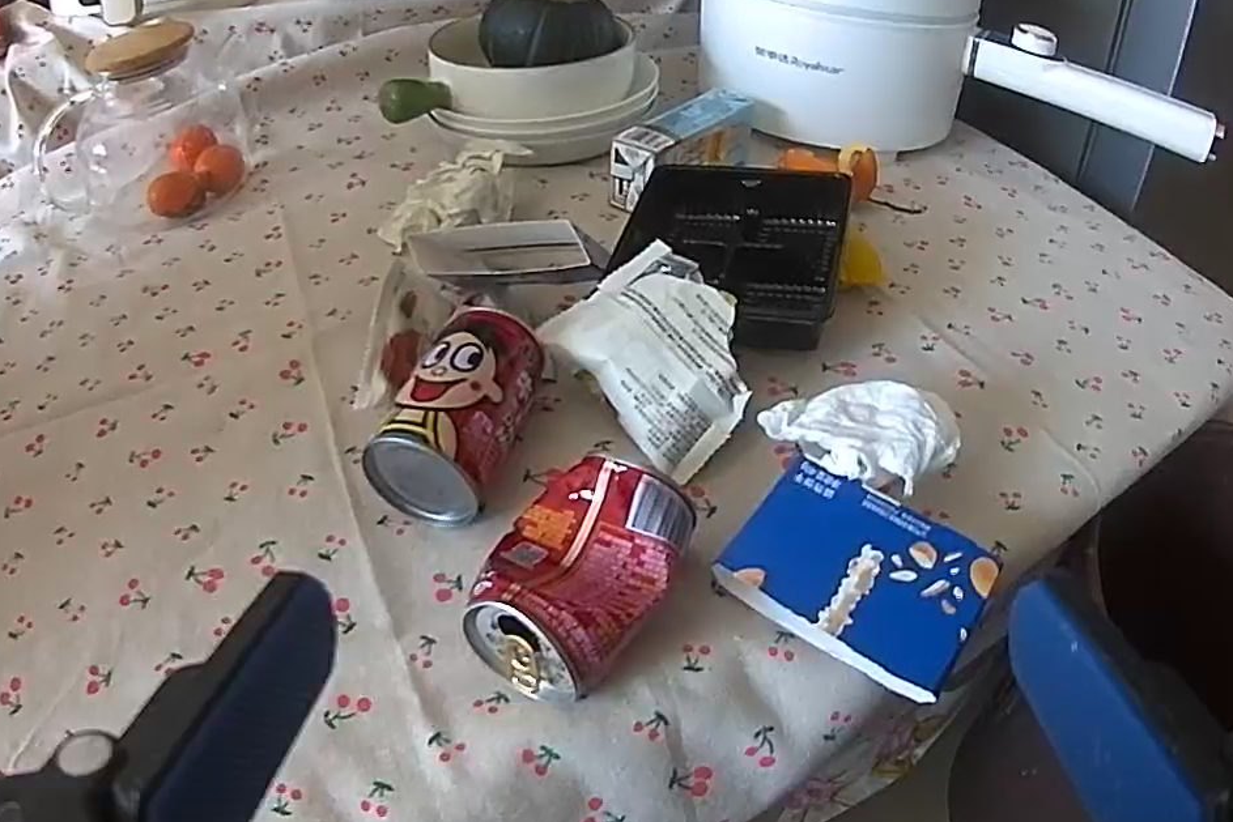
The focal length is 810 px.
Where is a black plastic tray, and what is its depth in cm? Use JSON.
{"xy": [743, 246], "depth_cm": 40.4}
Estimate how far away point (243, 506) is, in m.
0.31
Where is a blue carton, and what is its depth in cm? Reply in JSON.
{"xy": [857, 586], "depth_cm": 26.7}
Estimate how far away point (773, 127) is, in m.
0.57
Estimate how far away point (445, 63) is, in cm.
49.8
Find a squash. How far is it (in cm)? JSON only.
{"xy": [541, 55], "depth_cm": 51.4}
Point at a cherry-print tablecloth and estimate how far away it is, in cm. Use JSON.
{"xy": [156, 476], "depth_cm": 31.7}
